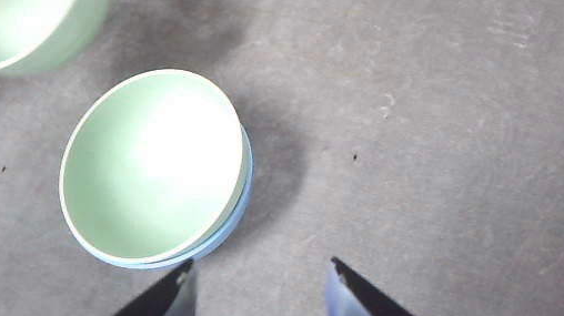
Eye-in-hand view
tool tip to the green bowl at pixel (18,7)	370 millimeters
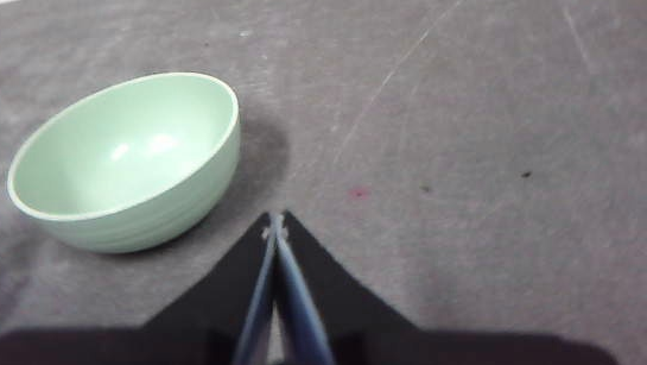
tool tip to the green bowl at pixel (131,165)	254 millimeters
